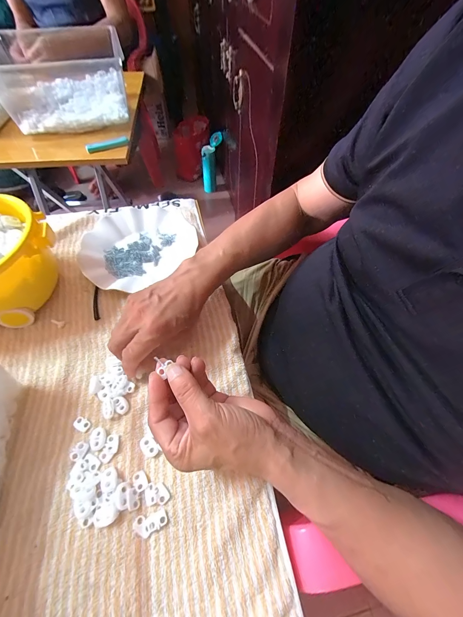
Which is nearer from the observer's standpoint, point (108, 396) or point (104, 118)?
point (108, 396)

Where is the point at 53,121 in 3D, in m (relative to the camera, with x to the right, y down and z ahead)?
(-0.446, -0.468, 0.661)

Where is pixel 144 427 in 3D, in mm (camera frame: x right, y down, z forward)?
(-98, 134, 296)

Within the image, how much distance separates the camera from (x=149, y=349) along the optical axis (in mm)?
290

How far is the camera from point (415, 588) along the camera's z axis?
198mm

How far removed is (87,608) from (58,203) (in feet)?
4.172

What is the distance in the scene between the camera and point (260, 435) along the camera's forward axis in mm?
216

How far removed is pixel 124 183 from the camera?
1.269 metres

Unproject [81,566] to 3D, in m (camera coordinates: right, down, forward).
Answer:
(-0.135, 0.232, 0.237)

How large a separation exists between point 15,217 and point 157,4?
1753mm

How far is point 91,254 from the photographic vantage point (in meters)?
0.420

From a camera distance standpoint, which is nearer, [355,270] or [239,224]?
[355,270]

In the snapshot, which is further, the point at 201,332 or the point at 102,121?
the point at 102,121

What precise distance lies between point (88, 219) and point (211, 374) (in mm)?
370

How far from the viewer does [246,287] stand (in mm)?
469

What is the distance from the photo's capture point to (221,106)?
4.530 feet

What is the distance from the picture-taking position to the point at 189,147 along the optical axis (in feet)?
4.552

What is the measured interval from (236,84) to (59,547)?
92.5cm

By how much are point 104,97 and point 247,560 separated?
1.056 metres

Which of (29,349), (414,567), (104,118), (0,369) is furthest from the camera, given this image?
(104,118)

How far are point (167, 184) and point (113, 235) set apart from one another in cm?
111.2

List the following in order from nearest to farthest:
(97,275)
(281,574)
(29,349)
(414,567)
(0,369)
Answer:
(414,567) < (281,574) < (0,369) < (29,349) < (97,275)

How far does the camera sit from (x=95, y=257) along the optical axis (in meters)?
0.421
